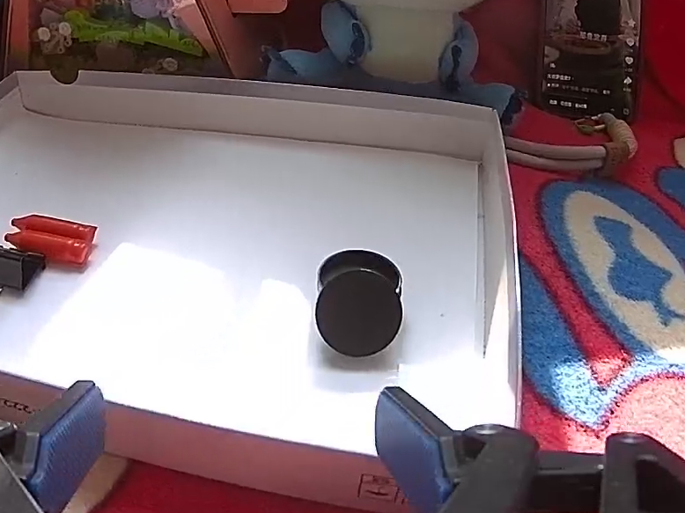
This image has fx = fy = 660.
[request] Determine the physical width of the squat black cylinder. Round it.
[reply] 0.03 m
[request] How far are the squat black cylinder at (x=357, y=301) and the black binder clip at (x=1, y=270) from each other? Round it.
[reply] 0.15 m
